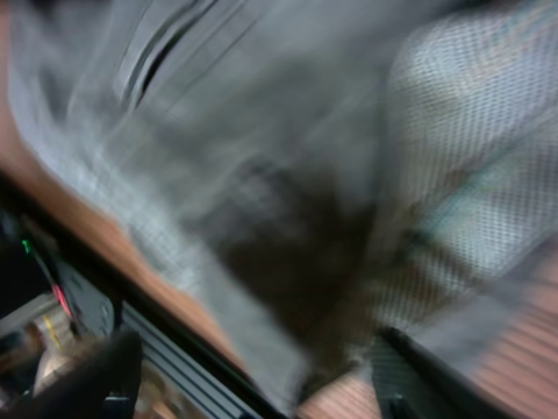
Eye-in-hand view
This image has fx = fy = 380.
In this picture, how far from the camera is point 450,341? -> 166 mm.
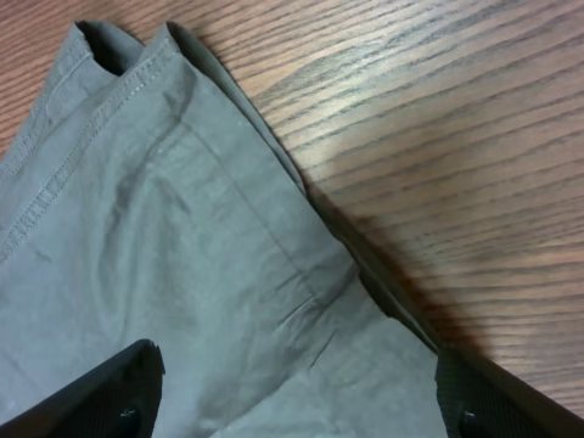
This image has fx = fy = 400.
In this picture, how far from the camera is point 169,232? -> 248 mm.
